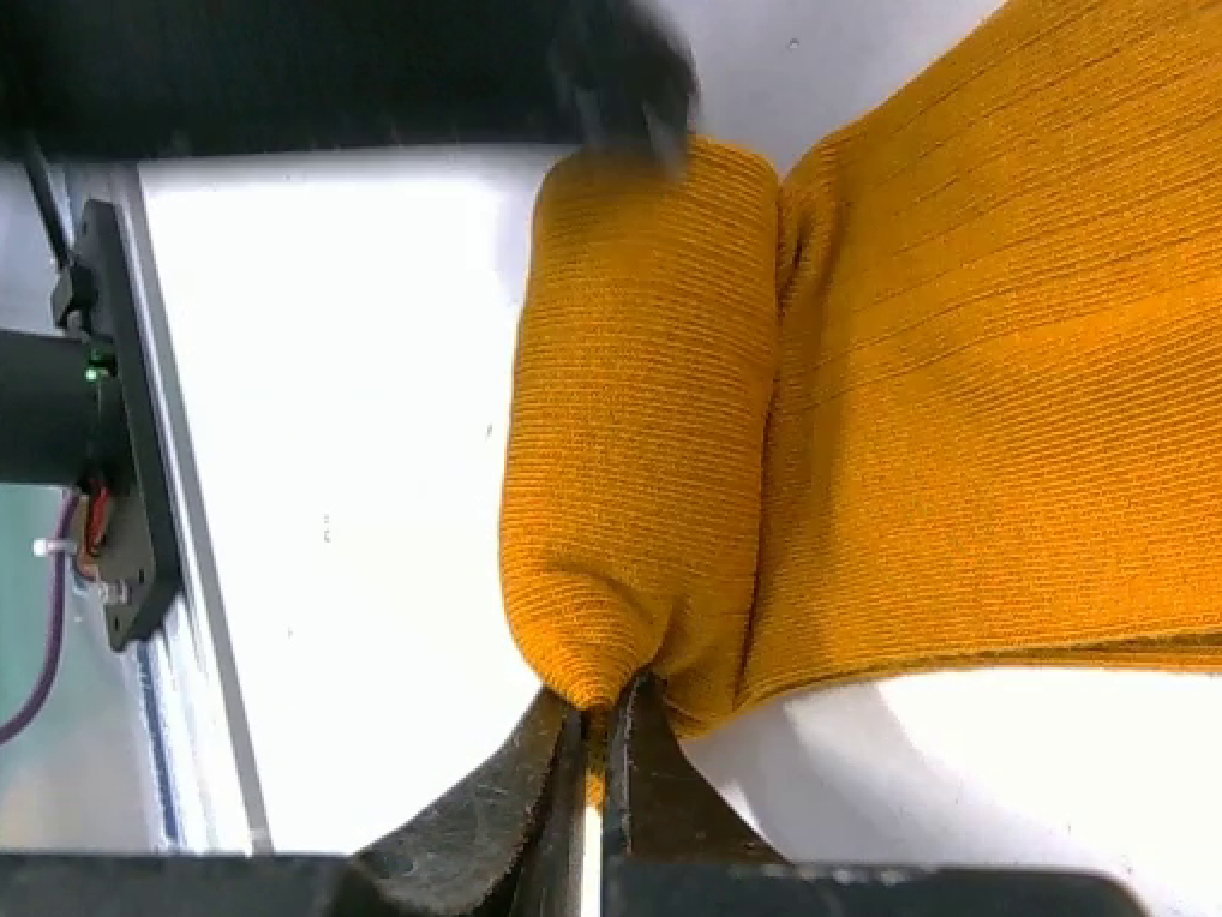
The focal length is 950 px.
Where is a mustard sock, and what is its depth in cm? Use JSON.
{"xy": [932, 361], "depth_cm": 12.6}
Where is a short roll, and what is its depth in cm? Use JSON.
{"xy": [639, 433], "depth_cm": 12.9}
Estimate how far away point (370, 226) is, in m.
0.249
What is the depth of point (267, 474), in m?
0.302
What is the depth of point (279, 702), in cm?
29.7
